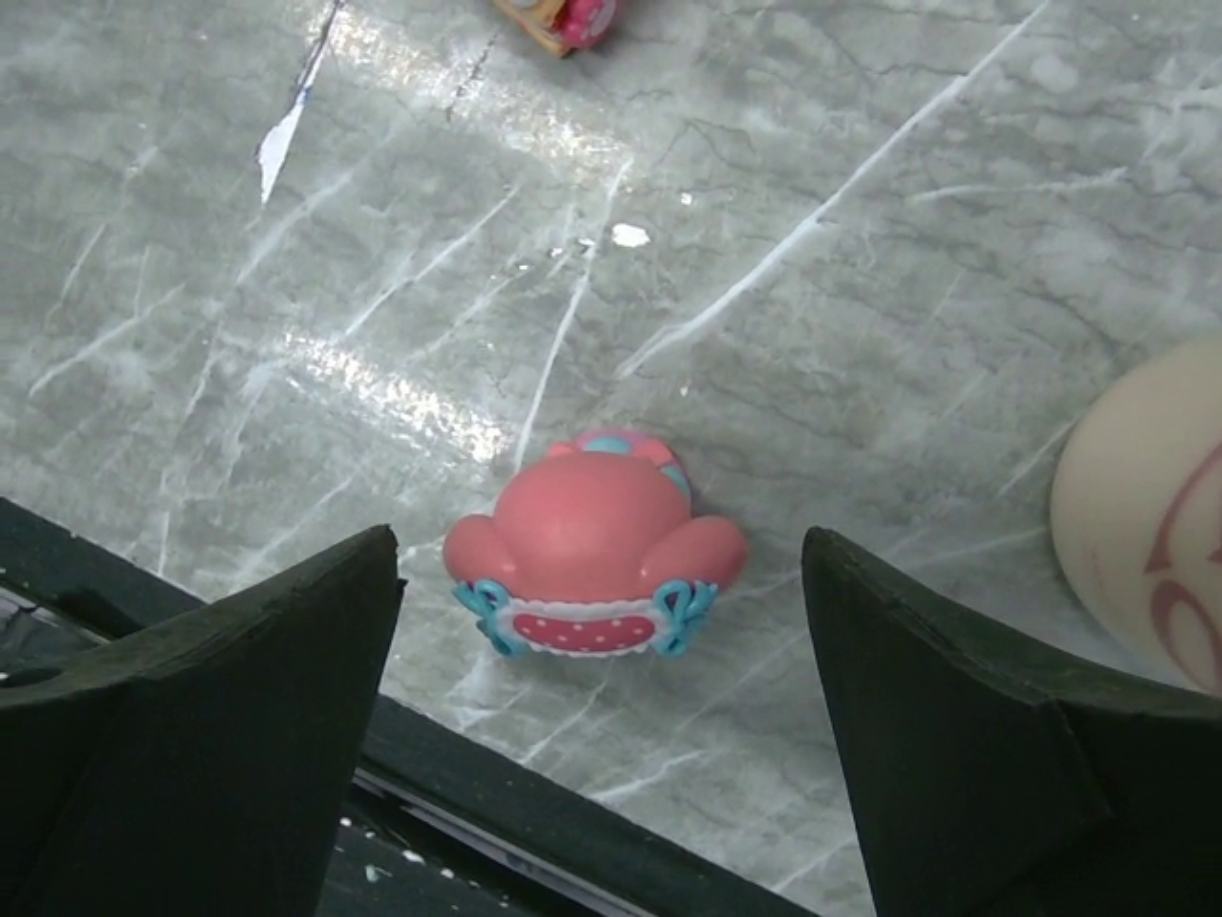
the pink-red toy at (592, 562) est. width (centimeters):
4.8
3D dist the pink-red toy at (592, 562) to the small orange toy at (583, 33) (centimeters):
10.9
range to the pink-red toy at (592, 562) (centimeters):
13.2
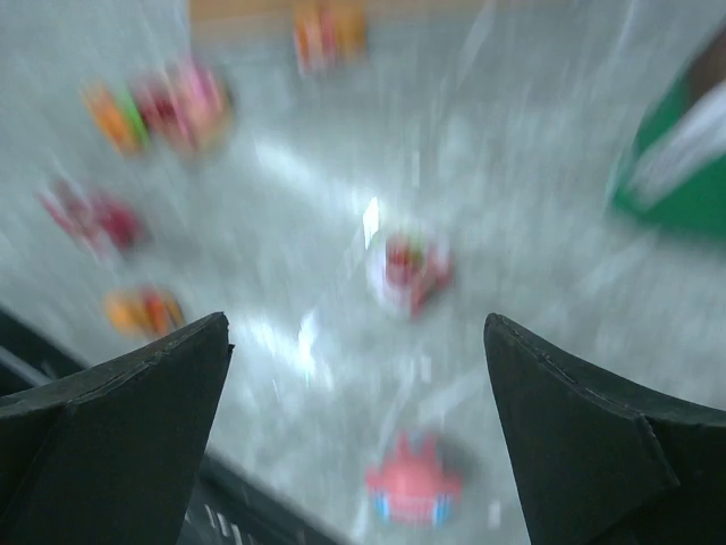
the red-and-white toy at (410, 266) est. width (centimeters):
6.0
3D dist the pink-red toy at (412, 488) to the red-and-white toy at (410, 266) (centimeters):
14.3
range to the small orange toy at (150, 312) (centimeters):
32.7
